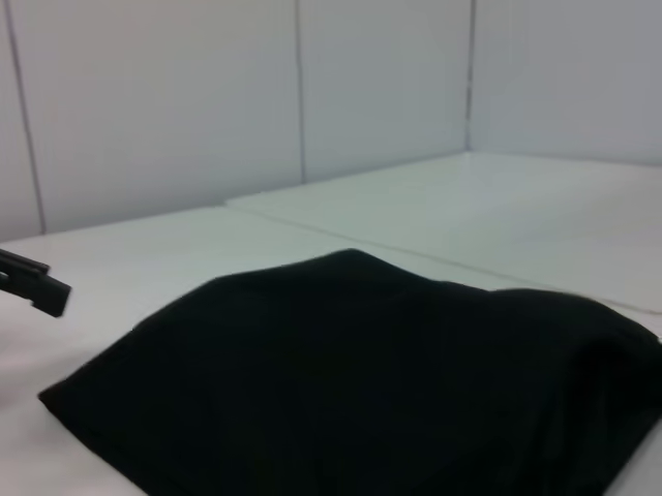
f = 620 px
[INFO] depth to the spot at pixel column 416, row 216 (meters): 0.75
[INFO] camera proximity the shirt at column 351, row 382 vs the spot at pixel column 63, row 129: shirt at column 351, row 382
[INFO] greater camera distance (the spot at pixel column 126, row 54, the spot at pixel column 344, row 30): spot at pixel column 344, row 30
